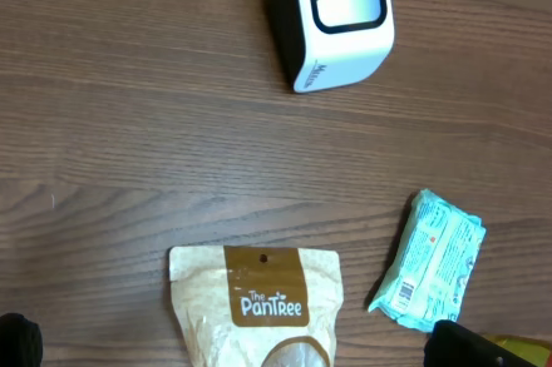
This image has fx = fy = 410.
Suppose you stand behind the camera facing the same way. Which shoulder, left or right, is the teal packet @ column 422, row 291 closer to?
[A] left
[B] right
B
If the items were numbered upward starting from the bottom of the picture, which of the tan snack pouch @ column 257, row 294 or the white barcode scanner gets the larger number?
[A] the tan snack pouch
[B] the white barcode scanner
B
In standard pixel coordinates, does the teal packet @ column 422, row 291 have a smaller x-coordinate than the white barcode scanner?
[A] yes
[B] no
B
